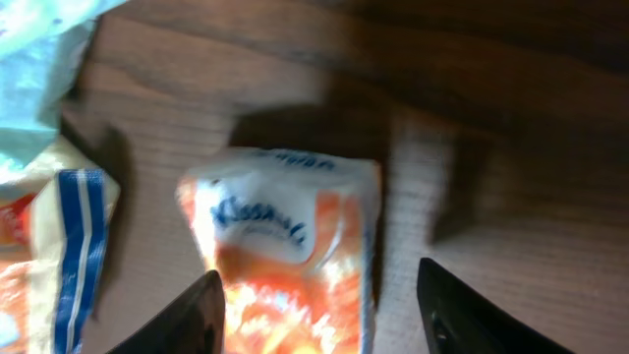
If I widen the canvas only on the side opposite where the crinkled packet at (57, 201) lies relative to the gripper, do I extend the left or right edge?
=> right
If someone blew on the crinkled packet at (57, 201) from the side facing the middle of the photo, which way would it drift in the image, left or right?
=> left
